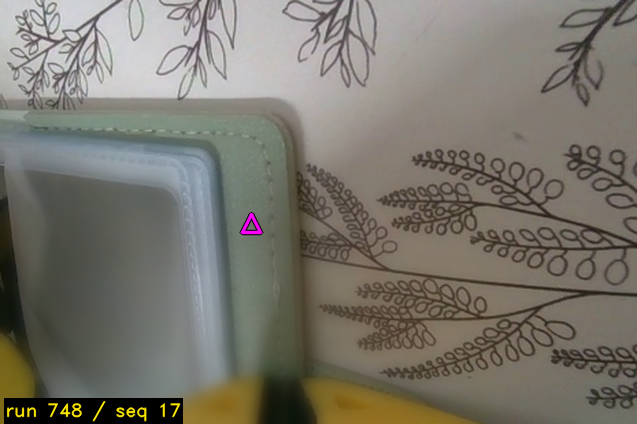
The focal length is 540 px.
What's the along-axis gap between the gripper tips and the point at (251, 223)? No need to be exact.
6 mm
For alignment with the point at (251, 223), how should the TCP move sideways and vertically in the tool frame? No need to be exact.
left: 6 mm / up: 32 mm
